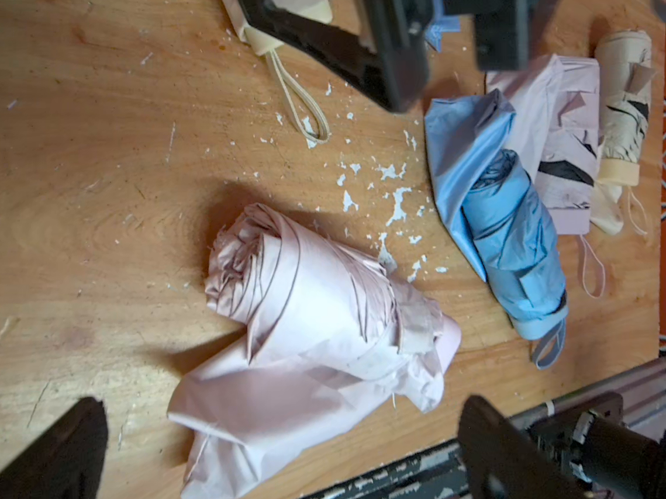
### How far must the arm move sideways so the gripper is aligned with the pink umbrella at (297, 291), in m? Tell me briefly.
I'd say 0.008 m right.

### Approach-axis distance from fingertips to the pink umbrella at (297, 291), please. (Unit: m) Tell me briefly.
Looks like 0.096 m.

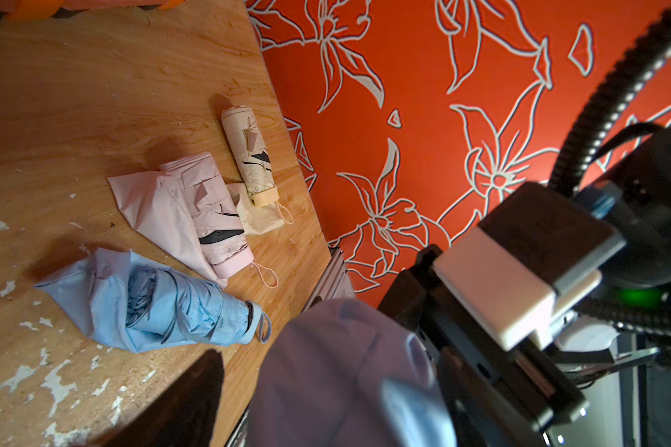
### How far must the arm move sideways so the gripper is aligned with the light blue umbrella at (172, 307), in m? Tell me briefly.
I'd say 0.153 m left.

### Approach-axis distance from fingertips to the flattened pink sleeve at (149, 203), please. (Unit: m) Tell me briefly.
Looks like 0.181 m.

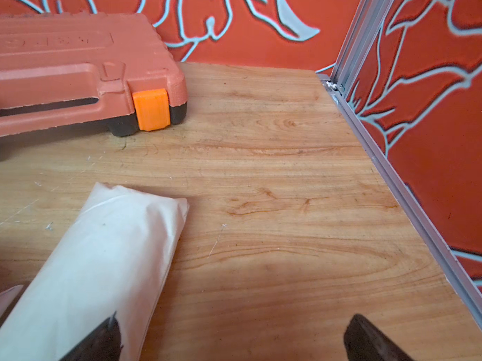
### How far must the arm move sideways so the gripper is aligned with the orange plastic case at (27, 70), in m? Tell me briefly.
I'd say 0.195 m left.

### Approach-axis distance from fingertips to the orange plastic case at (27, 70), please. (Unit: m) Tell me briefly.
Looks like 0.178 m.

